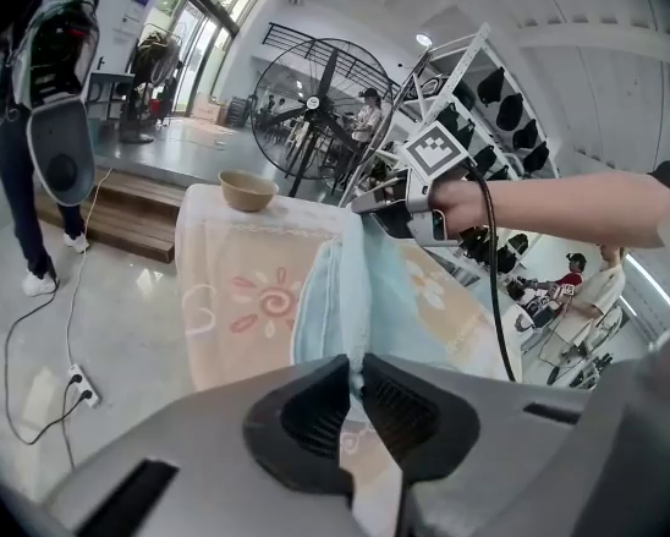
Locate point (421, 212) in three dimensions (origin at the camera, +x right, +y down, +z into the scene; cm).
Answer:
(11.3, -7.5, 22.3)

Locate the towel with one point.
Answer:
(347,302)

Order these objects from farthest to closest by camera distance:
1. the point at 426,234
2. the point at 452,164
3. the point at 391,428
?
the point at 426,234 > the point at 452,164 > the point at 391,428

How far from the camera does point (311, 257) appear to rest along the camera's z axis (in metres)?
0.313

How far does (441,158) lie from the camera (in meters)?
0.181

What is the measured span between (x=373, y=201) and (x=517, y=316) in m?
0.473

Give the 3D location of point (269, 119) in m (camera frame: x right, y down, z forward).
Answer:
(-0.378, -0.819, 0.833)

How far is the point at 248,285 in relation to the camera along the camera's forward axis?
213mm

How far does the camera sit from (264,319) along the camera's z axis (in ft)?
0.619

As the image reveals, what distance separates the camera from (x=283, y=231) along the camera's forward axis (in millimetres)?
336

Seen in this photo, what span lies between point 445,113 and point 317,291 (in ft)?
3.407

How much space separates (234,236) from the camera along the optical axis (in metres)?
0.266

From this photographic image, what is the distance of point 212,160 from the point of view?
5.506 feet

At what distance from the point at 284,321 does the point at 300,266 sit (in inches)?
4.16

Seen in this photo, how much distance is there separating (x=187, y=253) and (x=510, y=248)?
2.266 m

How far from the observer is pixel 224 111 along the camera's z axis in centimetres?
298.8

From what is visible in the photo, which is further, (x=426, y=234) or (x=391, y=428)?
(x=426, y=234)

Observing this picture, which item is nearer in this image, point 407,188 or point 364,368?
point 364,368
